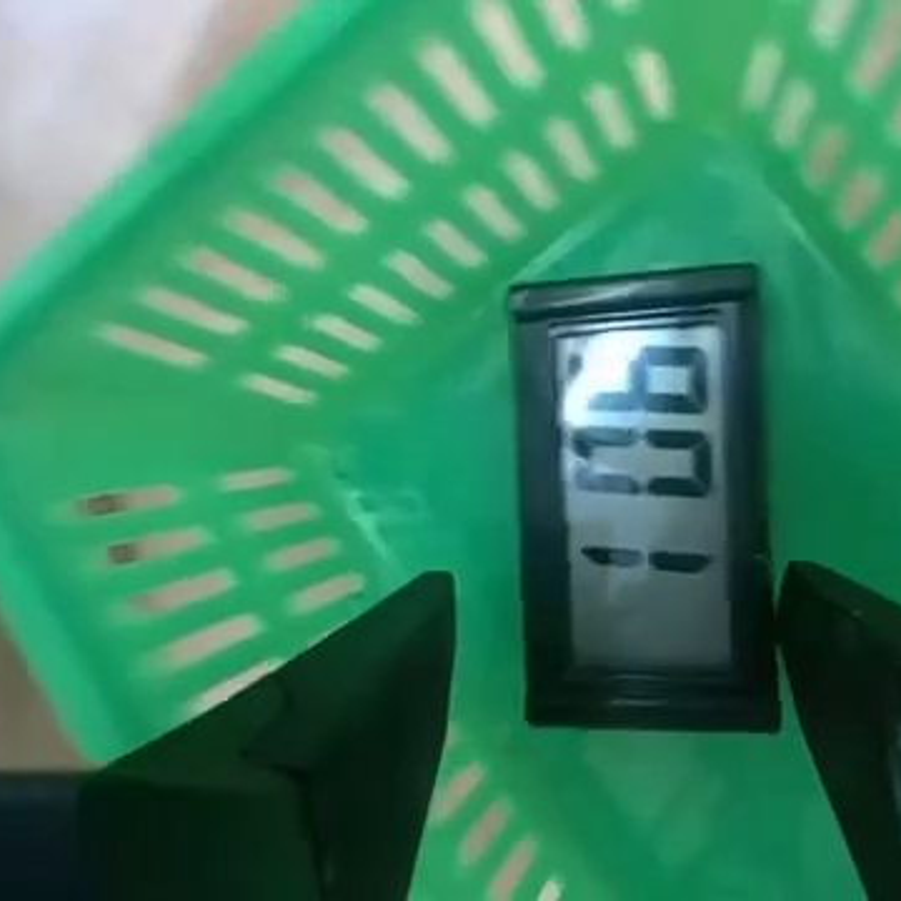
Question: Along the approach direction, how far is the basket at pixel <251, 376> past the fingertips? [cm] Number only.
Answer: 1.2

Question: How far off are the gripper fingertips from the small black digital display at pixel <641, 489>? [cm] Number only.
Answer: 1.9

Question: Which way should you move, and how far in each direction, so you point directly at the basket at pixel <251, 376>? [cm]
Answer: left: 5.2; up: 2.8

